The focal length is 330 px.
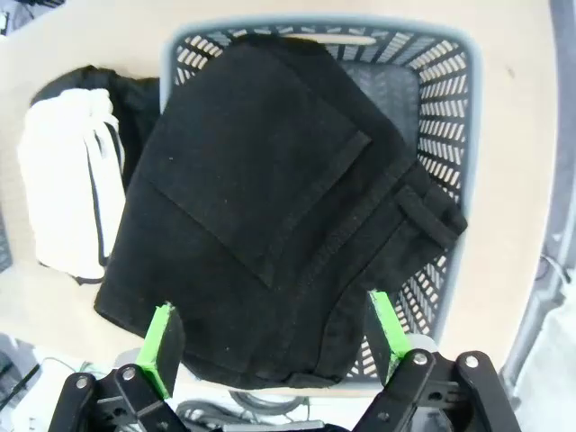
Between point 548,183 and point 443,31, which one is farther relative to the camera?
point 548,183

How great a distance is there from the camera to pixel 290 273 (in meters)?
0.220

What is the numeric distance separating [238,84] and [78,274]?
1.151ft

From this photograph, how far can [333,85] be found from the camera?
21.0 centimetres

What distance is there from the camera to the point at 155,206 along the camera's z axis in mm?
169

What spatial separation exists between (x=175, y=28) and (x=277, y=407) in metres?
0.726

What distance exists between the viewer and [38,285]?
0.459 meters

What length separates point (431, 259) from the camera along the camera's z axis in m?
0.221

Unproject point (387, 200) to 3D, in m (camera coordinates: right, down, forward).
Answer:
(0.066, -0.015, 0.212)

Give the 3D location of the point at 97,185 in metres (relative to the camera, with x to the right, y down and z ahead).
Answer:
(-0.204, -0.040, 0.308)

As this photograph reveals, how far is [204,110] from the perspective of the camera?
18.9 cm

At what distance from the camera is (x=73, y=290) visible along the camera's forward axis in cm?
44.7

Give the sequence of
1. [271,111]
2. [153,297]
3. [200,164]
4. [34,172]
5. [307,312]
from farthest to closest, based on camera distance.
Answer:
[34,172], [307,312], [271,111], [200,164], [153,297]

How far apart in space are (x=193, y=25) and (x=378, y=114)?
14.4 centimetres

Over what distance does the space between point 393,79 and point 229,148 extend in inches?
8.12

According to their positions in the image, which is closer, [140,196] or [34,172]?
[140,196]

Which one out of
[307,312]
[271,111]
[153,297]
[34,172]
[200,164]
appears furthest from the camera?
[34,172]

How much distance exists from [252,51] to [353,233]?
0.144m

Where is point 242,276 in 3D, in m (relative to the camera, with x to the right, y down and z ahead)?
(-0.027, 0.031, 0.189)

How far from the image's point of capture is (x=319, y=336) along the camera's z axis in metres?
0.231

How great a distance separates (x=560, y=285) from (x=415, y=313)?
5.082 ft

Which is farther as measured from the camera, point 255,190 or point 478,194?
point 478,194

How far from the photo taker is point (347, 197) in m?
0.219
